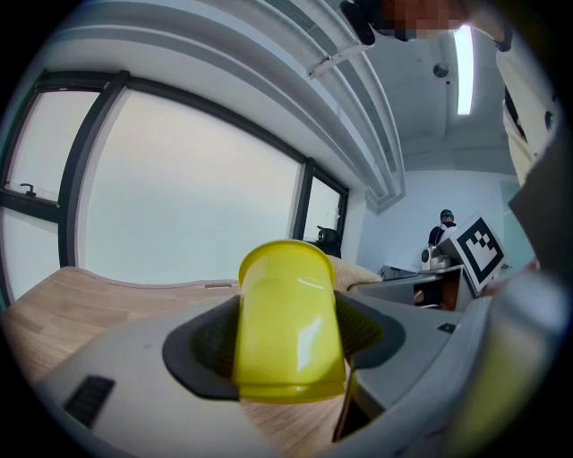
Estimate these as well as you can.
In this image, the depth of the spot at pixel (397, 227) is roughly 2.0 m.
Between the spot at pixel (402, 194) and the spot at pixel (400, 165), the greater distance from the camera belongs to the spot at pixel (402, 194).
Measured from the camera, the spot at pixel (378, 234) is 2.2 m away.
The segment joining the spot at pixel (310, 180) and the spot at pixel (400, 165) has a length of 1.2 m.
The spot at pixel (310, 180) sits 1.3 m from the camera.
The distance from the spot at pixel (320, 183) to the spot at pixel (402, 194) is 1.8 m.
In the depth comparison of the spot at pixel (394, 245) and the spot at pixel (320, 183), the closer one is the spot at pixel (320, 183).
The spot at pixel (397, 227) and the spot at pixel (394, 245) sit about 0.3 m from each other.
